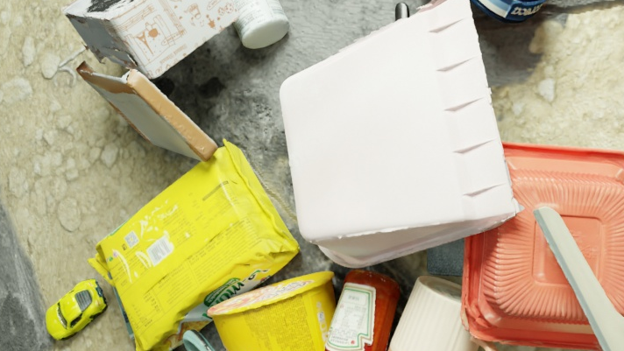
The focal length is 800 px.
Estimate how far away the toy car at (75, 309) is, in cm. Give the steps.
Edges: (48, 332), (101, 288)
Real span across the view ≈ 8.8 cm
Span in pixels = √((101 − 48)² + (332 − 288)²) = 69 px
Distance from the camera = focal length × real span / span in pixels = 800 × 8.8 / 69 = 102.0 cm
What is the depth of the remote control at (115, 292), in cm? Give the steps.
Edges: (114, 229), (129, 338)
Real span across the view ≈ 13.6 cm
Span in pixels = √((129 − 114)² + (338 − 229)²) = 110 px
Distance from the camera = focal length × real span / span in pixels = 800 × 13.6 / 110 = 98.9 cm
